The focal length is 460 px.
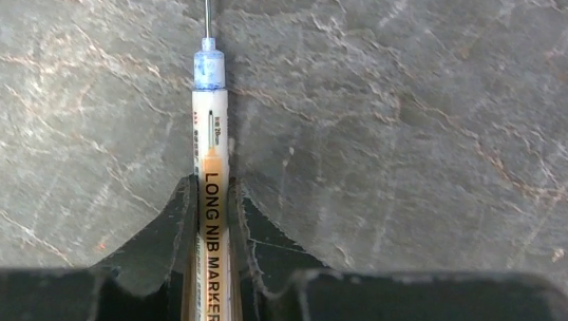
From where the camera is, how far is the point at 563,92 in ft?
0.527

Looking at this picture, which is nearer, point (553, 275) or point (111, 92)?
point (111, 92)

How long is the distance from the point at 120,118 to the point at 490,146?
4.85 inches

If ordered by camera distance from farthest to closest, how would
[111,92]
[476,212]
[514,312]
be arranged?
[476,212] → [111,92] → [514,312]

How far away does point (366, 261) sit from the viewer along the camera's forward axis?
16.6cm

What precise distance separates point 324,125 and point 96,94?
7.6cm

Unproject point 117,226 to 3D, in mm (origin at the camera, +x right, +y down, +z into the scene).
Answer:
(-58, 23, 153)

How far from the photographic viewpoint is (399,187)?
162 mm

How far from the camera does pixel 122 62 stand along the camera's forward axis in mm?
142

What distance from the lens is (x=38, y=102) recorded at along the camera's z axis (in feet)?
0.465

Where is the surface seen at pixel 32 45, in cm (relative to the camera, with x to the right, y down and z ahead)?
(-8.2, -3.7, 13.8)

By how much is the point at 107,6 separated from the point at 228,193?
0.071 metres

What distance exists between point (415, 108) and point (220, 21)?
7.0cm

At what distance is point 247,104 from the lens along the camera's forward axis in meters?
0.150

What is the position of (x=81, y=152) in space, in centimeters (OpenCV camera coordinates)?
(-6.8, -0.3, 14.7)

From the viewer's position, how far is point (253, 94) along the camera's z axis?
0.149 metres

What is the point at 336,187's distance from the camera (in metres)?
0.159

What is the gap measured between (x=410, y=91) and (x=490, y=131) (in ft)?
0.099

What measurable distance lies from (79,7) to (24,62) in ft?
0.085

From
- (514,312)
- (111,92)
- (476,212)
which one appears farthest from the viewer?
(476,212)

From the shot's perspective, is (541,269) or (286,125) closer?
(286,125)

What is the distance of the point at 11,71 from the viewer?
0.455 feet

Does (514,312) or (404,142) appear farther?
(404,142)
